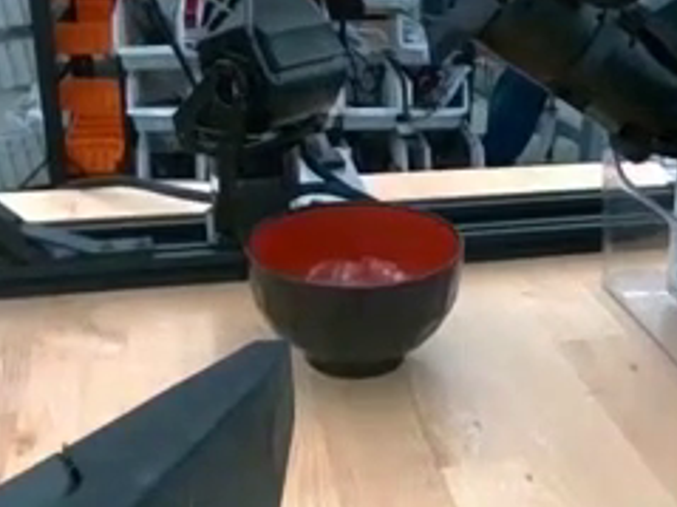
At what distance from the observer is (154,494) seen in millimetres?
72

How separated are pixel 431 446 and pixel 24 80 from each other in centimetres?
253.4

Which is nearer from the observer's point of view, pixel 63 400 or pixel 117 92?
pixel 63 400

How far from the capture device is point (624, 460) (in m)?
0.418

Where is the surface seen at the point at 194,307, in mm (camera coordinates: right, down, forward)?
(-85, 32, 567)

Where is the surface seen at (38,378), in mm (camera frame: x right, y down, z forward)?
(-153, 64, 497)

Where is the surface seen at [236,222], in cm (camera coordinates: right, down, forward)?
(-6.2, -2.0, 58.6)

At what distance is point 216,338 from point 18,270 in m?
0.136

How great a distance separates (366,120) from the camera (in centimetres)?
234.9

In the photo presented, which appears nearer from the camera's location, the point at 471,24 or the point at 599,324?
the point at 471,24

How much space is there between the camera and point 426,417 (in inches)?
17.89

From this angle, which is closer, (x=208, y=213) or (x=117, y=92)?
(x=208, y=213)

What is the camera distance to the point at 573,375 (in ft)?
1.596

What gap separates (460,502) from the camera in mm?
395

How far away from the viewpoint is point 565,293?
576mm

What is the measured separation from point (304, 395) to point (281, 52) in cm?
19.5

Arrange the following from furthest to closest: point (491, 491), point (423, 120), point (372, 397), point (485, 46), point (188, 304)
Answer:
point (423, 120)
point (188, 304)
point (372, 397)
point (485, 46)
point (491, 491)

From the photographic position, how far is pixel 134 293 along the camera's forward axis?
1.916ft

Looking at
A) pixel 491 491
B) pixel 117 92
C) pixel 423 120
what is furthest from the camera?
pixel 117 92

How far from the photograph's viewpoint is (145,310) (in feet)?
1.851

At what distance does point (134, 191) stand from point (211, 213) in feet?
0.426

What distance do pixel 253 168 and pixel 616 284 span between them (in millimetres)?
240

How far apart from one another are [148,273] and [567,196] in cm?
31.0
